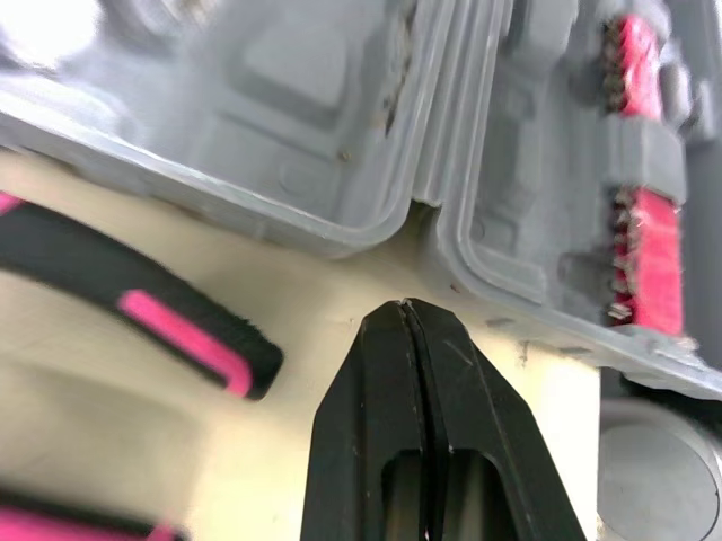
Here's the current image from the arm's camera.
Please determine how far apart the spot at pixel (565,113) and the case hinge at (430,169) are. Use cm.
Around 6.8 centimetres.
How far away from the viewer does the spot at pixel (380,79) sit, in cm?
Around 11.7 centimetres.
how far is it the spot at pixel (27,218) to the spot at pixel (285,301)
Use cm.
Around 5.2 centimetres.
Work out how far the case hinge at (430,169) is from the camera's viewpoint. Use cm.
Around 10.4 centimetres.
How much distance separates the camera from the spot at pixel (27,218), in cm?
Around 8.0 centimetres.
Let me know the depth of the spot at pixel (17,424). Use cm.
Around 7.9 centimetres.
